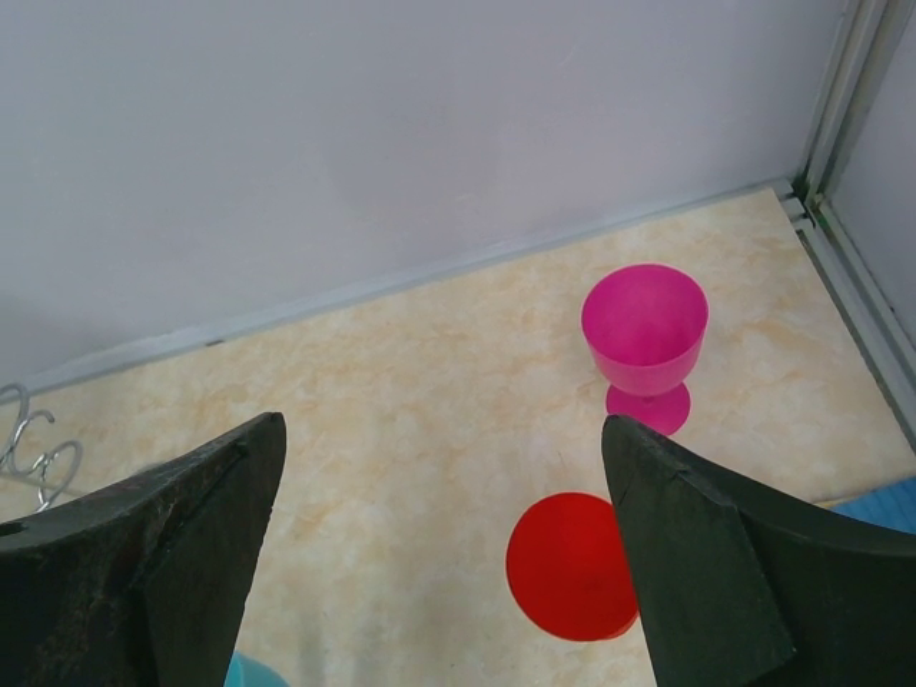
As far as I can tell, the blue cloth @ (889, 507) is 41.5 centimeters from the camera.
The horizontal offset in the image from the tool tip to the blue cloth @ (889, 507) is 32.7 centimeters to the right.
